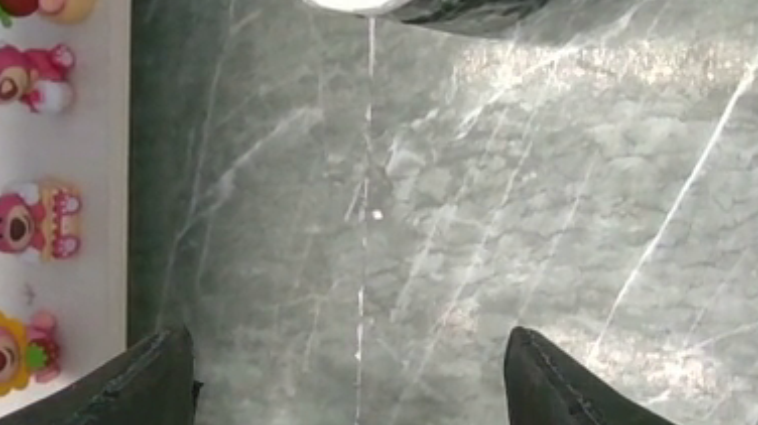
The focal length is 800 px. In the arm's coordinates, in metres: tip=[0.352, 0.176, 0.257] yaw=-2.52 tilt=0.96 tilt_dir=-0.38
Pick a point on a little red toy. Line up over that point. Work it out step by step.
Little red toy: pixel (5, 73)
Spot straight below the gripper: (714, 239)
Gap right in the image ≈ -0.365 m
Gap up in the image ≈ 0.085 m
Image right, in the arm's axes = (cos(yaw), sin(yaw)) = (cos(-2.52), sin(-2.52)) = (-0.813, -0.582)
Image up, in the arm's axes = (-sin(yaw), cos(yaw)) = (0.582, -0.813)
Move = gap right × image right + gap up × image up = -0.365 × (-0.813, -0.582) + 0.085 × (0.582, -0.813) = (0.346, 0.143) m
Goal = tip + move = (0.352, 0.176) + (0.346, 0.143) = (0.698, 0.319) m
Length of the move = √(0.346² + 0.143²) = 0.374 m
Lined up before moving (within 0.02 m)? 0.374 ≥ 0.02, so no
